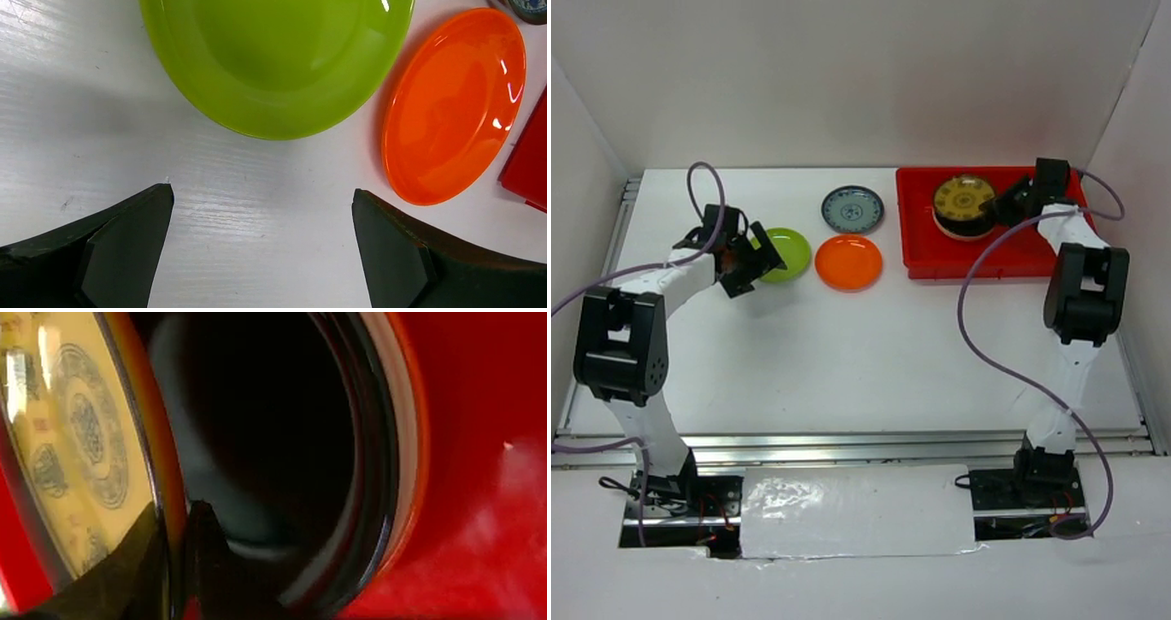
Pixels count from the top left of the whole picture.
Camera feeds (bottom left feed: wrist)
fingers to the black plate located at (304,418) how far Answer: 0.049 m
